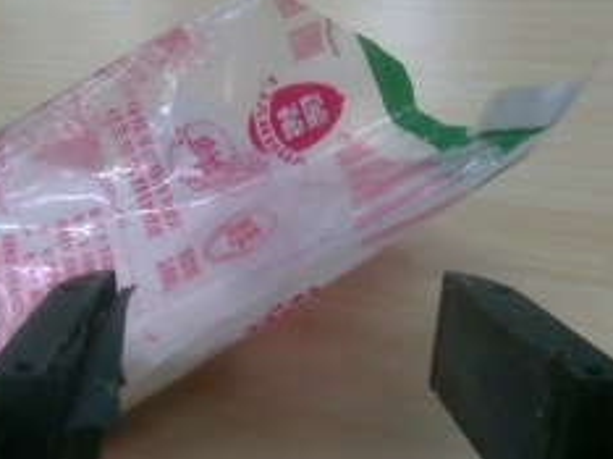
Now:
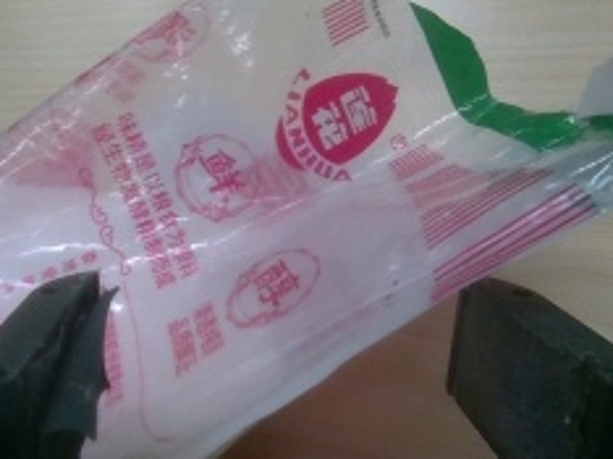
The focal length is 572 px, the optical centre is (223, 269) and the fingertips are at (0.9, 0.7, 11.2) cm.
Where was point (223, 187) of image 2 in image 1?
[205, 164]
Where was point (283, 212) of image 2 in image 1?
[251, 185]
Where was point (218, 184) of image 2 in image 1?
[201, 161]
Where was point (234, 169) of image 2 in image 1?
[214, 150]
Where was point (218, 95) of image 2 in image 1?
[206, 92]
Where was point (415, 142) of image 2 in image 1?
[356, 139]
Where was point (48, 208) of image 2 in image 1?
[65, 172]
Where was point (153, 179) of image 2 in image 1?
[150, 154]
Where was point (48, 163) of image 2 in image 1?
[68, 137]
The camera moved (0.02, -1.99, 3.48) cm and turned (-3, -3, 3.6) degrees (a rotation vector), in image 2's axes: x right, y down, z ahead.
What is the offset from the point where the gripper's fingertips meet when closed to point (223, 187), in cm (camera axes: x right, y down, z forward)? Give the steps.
In image 1: (205, 164)
Lens distortion: small
With the camera's turn undone = (205, 164) rotated by (3, 3, -3.6) degrees = (227, 133)
Shift in y = 133 − 187 = -54 px
Pixels from centre = 133 − 269 = -136 px
Depth = (focal length × move down − pixels from centre × move ahead) / shift = (572 × (-1.99) − (-136) × 3.48) / (-54) = (-1138.28 − (-473.28)) / (-54) = -665 / (-54) = 12.3 cm
Right of the camera = (x − centre x) × depth / focal length = (223 − 223) × 12.3 / 572 = 0.0 cm
Down from the camera = (y − centre y) × depth / focal length = (187 − 269) × 12.3 / 572 = -1.8 cm
Offset = (right, down, depth) − fingertips = (0.0, -1.8, 12.3) − (0.9, 0.7, 11.2) = (-0.9, -2.5, 1.1) cm
Between the fingers? no
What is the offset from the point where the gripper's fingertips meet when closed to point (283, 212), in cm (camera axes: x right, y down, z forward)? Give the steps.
In image 1: (251, 185)
Lens distortion: small
With the camera's turn undone = (251, 185) rotated by (3, 3, -3.6) degrees = (275, 151)
Shift in y = 151 − 212 = -61 px
Pixels from centre = 151 − 269 = -118 px
Depth = (focal length × move down − pixels from centre × move ahead) / shift = (572 × (-1.99) − (-118) × 3.48) / (-61) = (-1138.28 − (-410.64)) / (-61) = -727.64 / (-61) = 11.9 cm
Right of the camera = (x − centre x) × depth / focal length = (283 − 223) × 11.9 / 572 = 1.2 cm
Down from the camera = (y − centre y) × depth / focal length = (212 − 269) × 11.9 / 572 = -1.2 cm
Offset = (right, down, depth) − fingertips = (1.2, -1.2, 11.9) − (0.9, 0.7, 11.2) = (0.3, -1.9, 0.7) cm
Between the fingers? maybe
